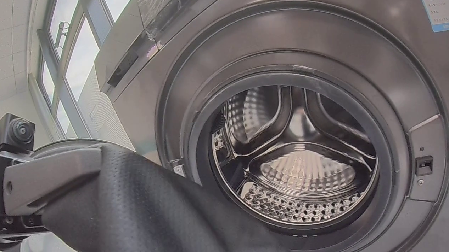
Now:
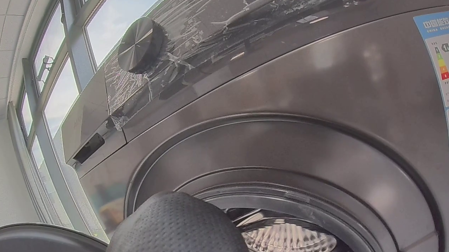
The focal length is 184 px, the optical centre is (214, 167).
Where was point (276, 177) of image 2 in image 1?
[286, 56]
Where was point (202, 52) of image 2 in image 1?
out of view
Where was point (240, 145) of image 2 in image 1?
[255, 33]
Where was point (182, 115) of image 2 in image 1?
[206, 15]
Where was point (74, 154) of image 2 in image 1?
[108, 79]
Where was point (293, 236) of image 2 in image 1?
[312, 167]
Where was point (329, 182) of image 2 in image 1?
[332, 57]
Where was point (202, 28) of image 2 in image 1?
out of view
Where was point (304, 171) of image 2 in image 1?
[309, 48]
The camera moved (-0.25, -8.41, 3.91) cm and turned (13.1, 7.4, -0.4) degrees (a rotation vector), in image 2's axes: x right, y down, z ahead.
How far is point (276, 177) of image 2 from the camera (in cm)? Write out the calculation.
In image 1: (286, 56)
Lens distortion: too large to triangulate
Estimated depth ≈ 16.2 cm
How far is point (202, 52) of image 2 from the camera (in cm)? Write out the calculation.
In image 1: out of view, so can't triangulate
Estimated depth ≈ 14.1 cm
